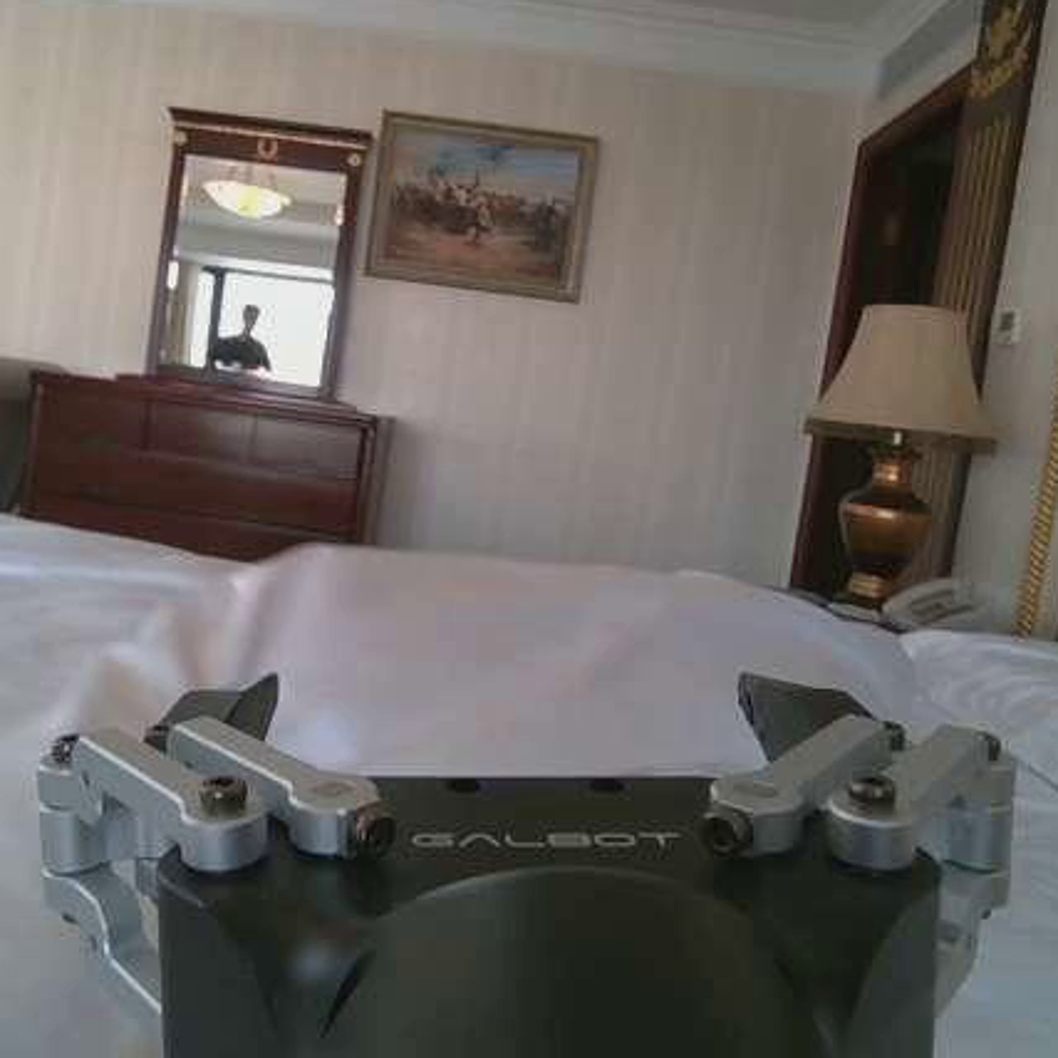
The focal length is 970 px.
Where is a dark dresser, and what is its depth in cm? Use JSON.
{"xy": [209, 469], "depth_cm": 317.6}
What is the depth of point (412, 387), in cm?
362.6
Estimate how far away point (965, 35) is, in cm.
277.0
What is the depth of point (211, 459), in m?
3.174
